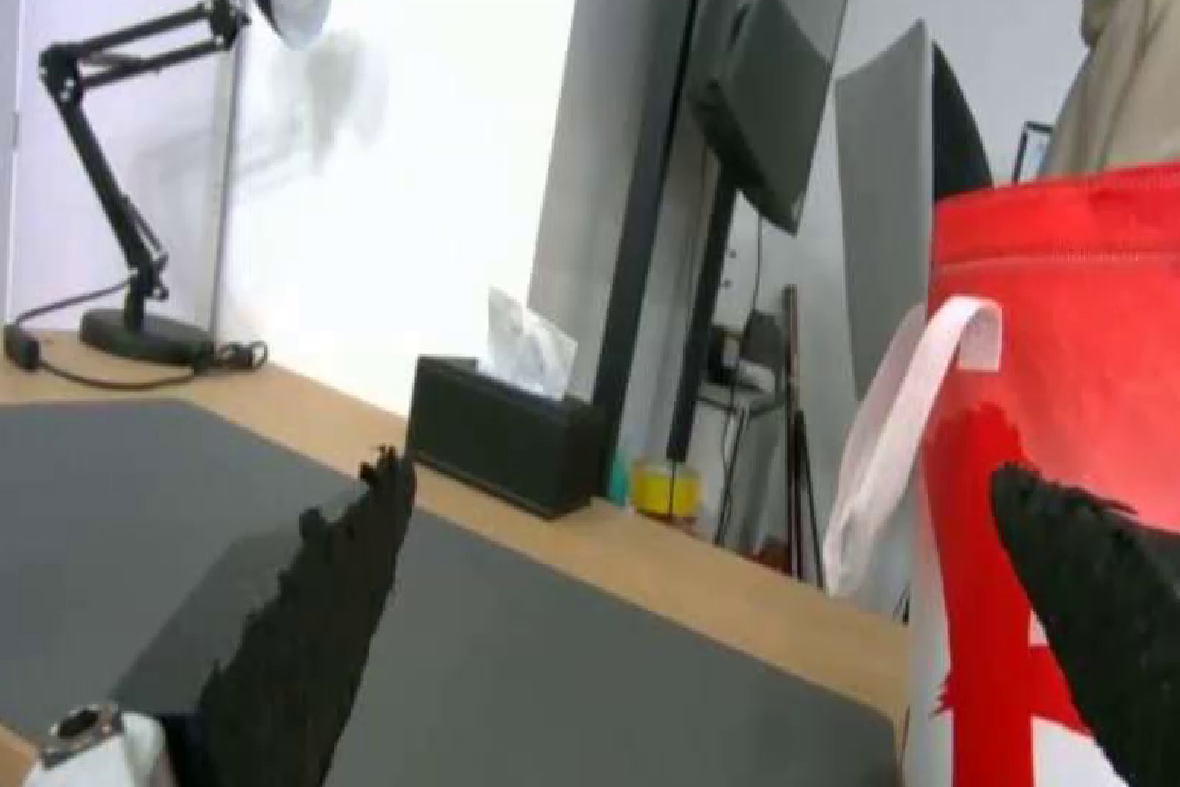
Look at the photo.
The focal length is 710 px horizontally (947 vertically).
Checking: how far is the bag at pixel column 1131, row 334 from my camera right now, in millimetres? The depth is 244 millimetres.
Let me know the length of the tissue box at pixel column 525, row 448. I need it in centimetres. Estimated 24.9 centimetres.
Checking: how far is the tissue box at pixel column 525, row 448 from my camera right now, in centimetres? I'd say 86.8 centimetres.
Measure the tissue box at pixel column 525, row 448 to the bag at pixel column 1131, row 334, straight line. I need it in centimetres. They're about 70.3 centimetres apart.
